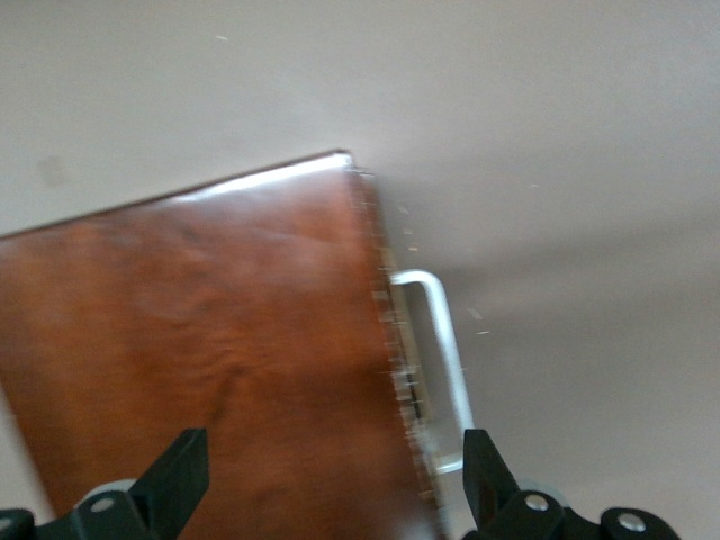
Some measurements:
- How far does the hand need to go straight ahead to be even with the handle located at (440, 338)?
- 32.3 cm.
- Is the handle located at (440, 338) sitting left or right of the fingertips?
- Right.
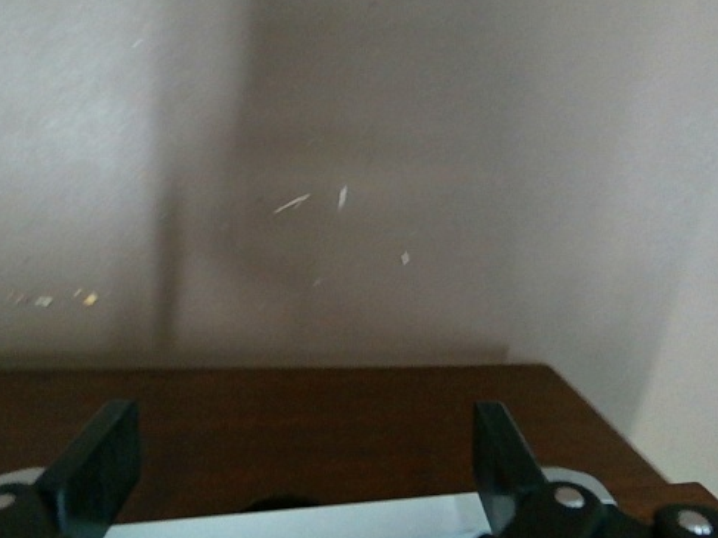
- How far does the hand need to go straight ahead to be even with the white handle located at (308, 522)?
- 1.7 cm.
